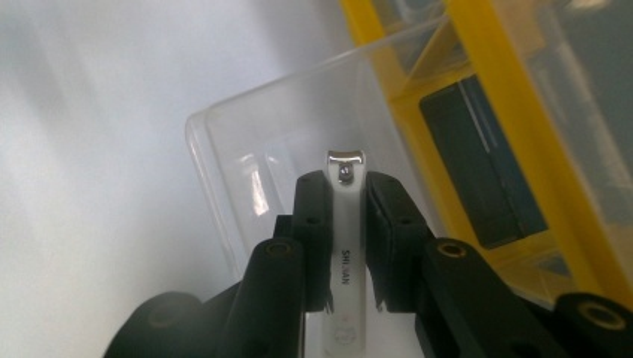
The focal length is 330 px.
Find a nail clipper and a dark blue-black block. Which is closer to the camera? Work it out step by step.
Nail clipper: at (345, 224), depth ≈ 8.7 cm
Dark blue-black block: at (478, 160), depth ≈ 19.5 cm
Depths: 8.7 < 19.5
Answer: nail clipper
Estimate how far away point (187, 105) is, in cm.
23.0
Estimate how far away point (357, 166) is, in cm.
8.4
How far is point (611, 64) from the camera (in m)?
0.202
